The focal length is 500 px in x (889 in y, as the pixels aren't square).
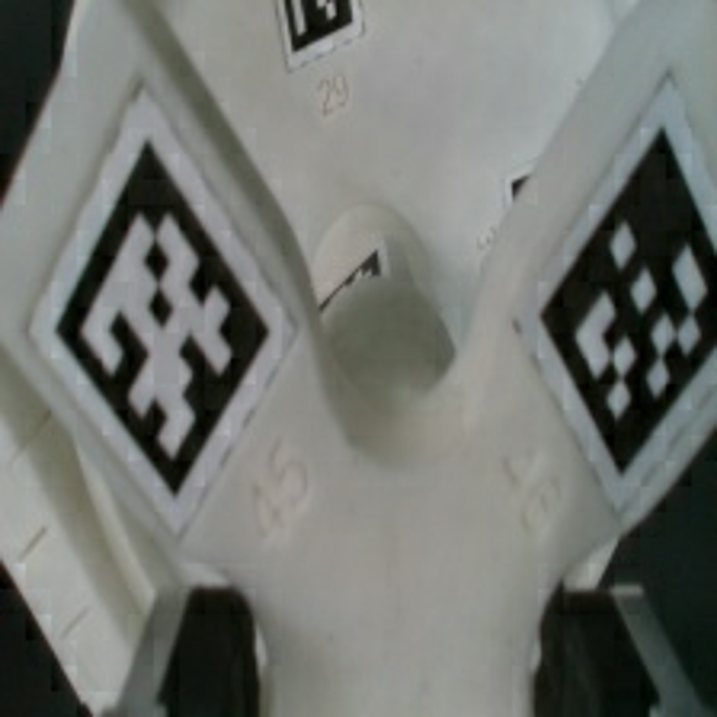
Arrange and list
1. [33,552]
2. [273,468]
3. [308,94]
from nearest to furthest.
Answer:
[273,468] → [308,94] → [33,552]

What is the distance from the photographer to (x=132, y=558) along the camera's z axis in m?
0.179

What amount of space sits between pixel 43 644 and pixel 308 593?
0.186 meters

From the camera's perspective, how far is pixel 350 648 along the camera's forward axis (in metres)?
0.067

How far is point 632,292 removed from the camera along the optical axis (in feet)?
0.182

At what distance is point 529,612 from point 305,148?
0.305ft

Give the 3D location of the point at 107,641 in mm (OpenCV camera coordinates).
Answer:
(-86, 54, 170)

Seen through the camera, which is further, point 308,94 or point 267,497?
point 308,94

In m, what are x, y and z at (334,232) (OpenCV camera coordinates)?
(-0.008, -0.019, 0.138)

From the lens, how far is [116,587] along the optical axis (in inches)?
6.85

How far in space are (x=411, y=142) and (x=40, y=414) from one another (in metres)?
0.129

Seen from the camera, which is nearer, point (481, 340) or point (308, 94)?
point (481, 340)

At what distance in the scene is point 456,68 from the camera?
16.3cm

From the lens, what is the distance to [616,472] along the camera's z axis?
0.060 metres

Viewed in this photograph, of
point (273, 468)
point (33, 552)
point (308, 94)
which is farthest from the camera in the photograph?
point (33, 552)

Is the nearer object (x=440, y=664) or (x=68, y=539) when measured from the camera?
(x=440, y=664)

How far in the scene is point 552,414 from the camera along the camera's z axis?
0.194 feet

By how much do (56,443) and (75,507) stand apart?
0.044ft

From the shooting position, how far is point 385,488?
0.202 feet

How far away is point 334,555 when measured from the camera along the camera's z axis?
63mm

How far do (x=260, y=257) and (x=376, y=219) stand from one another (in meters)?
0.085

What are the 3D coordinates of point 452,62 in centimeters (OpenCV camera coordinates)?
(2.9, -5.3, 16.3)

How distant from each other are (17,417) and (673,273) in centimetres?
17.7
